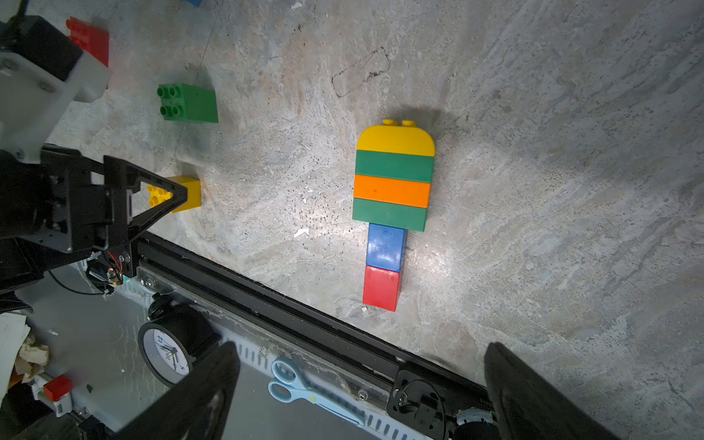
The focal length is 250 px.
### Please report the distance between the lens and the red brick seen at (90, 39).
29.2 cm

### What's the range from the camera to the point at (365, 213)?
21.8 cm

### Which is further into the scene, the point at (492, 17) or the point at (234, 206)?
The point at (234, 206)

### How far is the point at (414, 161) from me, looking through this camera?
19.6 cm

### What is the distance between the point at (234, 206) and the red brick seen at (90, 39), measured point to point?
24.6 cm

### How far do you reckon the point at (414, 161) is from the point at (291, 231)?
16.1 cm

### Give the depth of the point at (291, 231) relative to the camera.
28.6 cm

